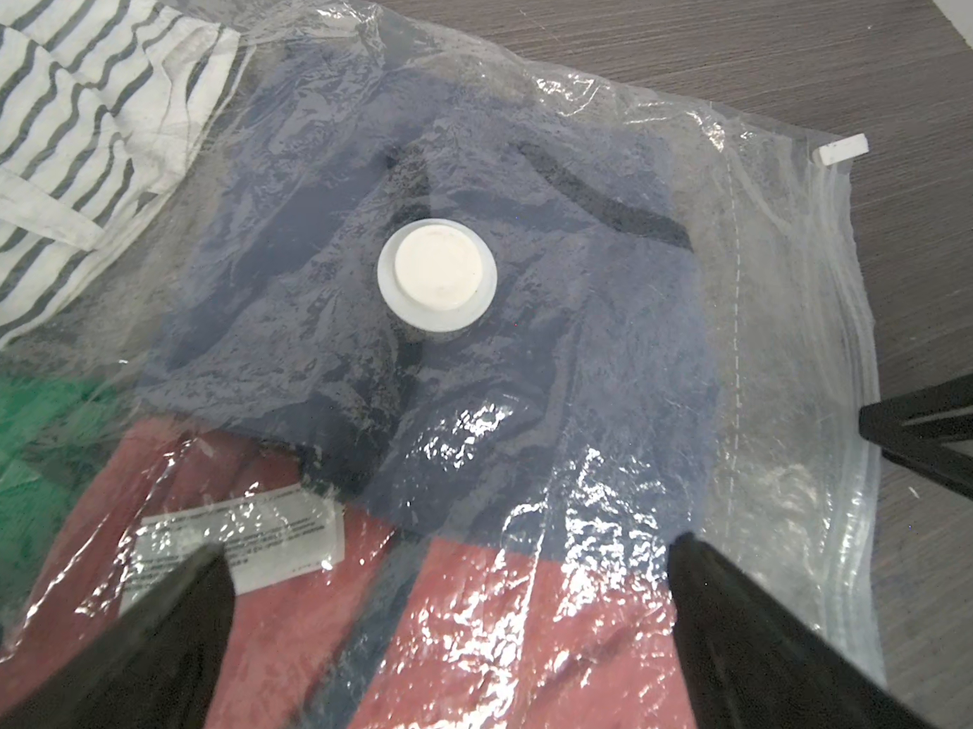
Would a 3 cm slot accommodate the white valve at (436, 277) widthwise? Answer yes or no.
no

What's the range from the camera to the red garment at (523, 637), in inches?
7.2 in

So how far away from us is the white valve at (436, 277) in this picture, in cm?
20.8 cm

